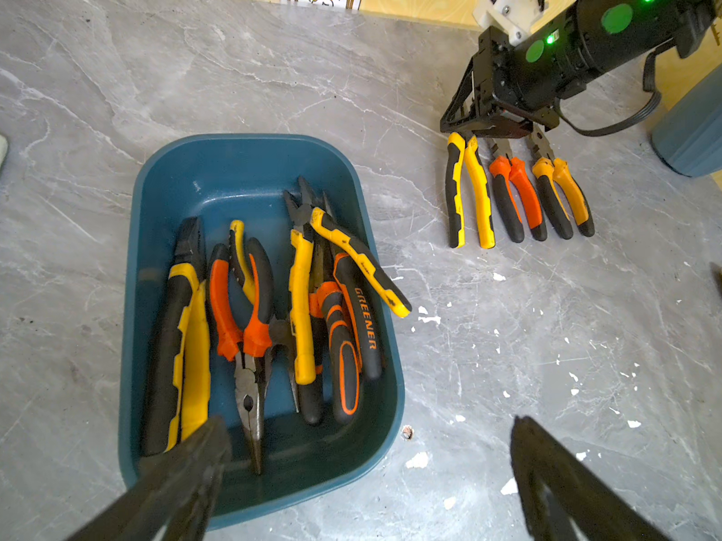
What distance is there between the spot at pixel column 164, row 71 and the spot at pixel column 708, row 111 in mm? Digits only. 710
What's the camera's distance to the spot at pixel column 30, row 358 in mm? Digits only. 220
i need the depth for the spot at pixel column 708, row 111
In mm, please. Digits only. 412
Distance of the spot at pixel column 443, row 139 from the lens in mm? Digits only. 383
